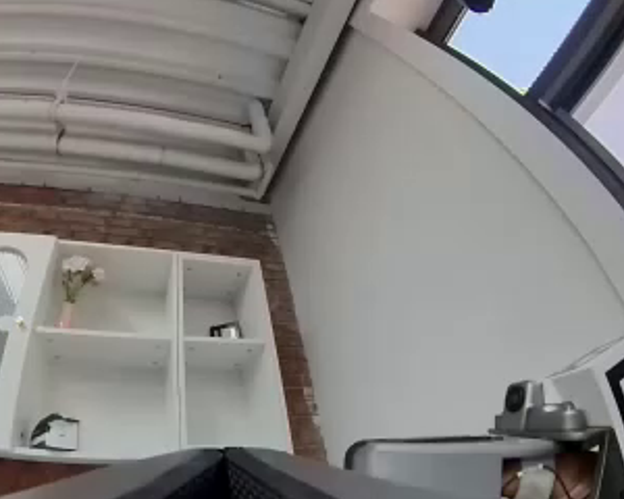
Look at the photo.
- What's the length of the vector from the small dark-and-white pack @ <57, 431> to the surface at <392, 389>?
1. 0.555 metres
2. 0.962 metres
- 2
- I want to know how far the small dark-and-white pack @ <57, 431> is from the camera.
1. 0.480 metres
2. 1.033 metres
3. 2.221 metres
4. 0.223 metres
- 1
- Is the surface at <142, 186> nearer to the point the photo was taken from than the surface at <392, 389>?
1. Yes
2. No
- 2
- Check whether the distance from the camera to the surface at <362, 127> is below 0.5 metres.
1. No
2. Yes
- 1
- Find the depth of the surface at <157, 254>.
1. 0.181 metres
2. 0.317 metres
3. 0.964 metres
4. 0.553 metres
- 3
- From this vantage point, how far off is the surface at <240, 304>?
1. 2.438 metres
2. 1.185 metres
- 2
- What's the z-distance of the surface at <419, 248> from the camera?
1. 0.990 metres
2. 0.531 metres
3. 1.846 metres
4. 0.285 metres
- 1
- What distance separates the surface at <254, 202> from the camera?
1. 1.857 metres
2. 7.784 metres
3. 3.801 metres
- 1
